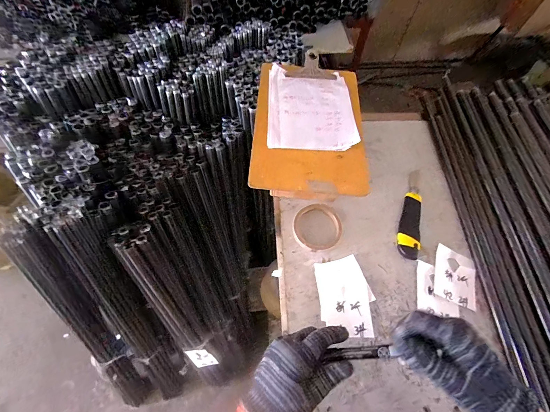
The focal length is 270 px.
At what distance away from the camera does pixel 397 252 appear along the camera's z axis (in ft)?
1.657

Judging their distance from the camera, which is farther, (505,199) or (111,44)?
(111,44)

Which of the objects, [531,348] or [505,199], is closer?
[531,348]

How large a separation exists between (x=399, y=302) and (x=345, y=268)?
10.7 centimetres

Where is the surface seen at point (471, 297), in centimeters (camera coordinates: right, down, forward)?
(34.5, 16.1, 47.5)

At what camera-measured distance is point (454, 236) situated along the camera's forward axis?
1.738 ft

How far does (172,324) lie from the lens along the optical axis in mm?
750

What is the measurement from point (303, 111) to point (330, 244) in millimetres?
249

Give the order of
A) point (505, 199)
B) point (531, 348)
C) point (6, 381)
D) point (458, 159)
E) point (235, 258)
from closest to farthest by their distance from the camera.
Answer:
point (531, 348) < point (505, 199) < point (458, 159) < point (235, 258) < point (6, 381)

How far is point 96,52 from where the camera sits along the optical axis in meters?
0.658

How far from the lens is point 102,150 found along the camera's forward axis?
0.650m

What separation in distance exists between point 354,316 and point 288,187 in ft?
0.805

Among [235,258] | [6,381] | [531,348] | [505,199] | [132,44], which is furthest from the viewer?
[6,381]

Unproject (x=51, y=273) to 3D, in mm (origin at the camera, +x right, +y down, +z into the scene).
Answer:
(-458, 139, 555)

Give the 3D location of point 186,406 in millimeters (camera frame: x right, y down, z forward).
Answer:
(-335, 761, 1028)

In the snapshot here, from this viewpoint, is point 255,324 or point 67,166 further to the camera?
point 255,324

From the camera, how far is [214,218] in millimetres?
757

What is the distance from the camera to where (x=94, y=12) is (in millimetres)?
675

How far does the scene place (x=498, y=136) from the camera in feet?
2.038

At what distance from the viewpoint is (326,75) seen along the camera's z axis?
0.537 m

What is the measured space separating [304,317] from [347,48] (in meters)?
0.730

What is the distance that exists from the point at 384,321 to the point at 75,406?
4.126ft

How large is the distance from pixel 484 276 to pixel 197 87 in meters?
0.723
